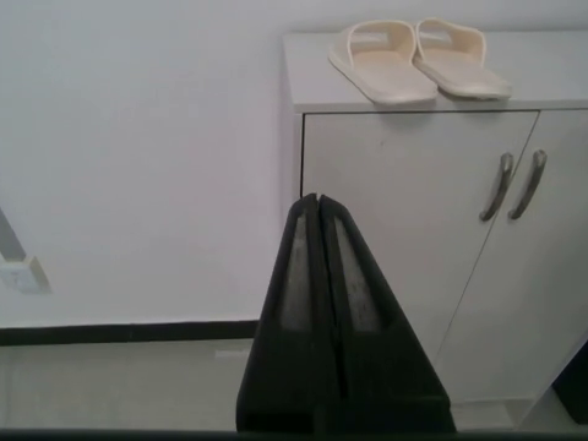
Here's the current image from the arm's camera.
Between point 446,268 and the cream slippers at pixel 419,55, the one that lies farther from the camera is point 446,268.
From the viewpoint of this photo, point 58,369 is 96 centimeters away.
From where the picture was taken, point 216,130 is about 70 centimeters away.
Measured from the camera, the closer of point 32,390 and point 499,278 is point 499,278.
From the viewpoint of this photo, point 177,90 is 66 centimeters away.
